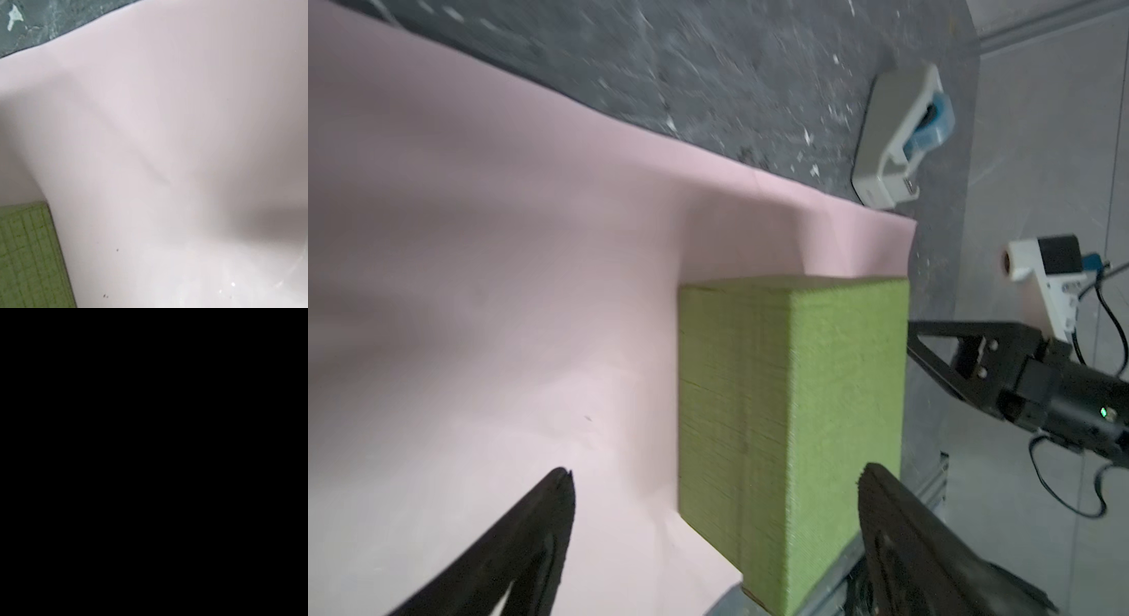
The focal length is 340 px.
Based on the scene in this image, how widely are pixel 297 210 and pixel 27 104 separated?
131 millimetres

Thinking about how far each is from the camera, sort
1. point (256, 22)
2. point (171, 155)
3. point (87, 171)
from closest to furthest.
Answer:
point (256, 22), point (171, 155), point (87, 171)

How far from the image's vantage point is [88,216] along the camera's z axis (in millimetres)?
165

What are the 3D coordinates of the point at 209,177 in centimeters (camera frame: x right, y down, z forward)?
(2.1, 0.9, 12.4)

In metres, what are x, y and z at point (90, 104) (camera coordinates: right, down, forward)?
(-0.024, -0.019, 0.153)

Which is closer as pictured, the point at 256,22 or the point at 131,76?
the point at 256,22

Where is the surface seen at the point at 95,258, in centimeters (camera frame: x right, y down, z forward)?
(-2.5, 4.6, 16.6)

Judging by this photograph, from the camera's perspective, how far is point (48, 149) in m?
0.172

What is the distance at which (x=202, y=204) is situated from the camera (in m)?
0.128

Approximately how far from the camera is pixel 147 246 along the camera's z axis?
147mm

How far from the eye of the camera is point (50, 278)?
175 mm

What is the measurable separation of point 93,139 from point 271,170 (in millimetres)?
79

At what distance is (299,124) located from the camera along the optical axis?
102 mm

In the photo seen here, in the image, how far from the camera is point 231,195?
0.120m

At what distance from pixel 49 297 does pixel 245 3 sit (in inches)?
5.85

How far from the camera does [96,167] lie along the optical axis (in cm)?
15.7

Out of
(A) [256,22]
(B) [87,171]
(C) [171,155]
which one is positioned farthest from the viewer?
(B) [87,171]

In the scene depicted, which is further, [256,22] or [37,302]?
[37,302]

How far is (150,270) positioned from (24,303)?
0.196ft

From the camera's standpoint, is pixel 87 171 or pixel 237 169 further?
pixel 87 171

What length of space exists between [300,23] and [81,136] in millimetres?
100

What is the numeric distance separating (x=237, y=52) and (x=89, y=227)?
10.0 centimetres

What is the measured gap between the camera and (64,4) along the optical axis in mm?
153
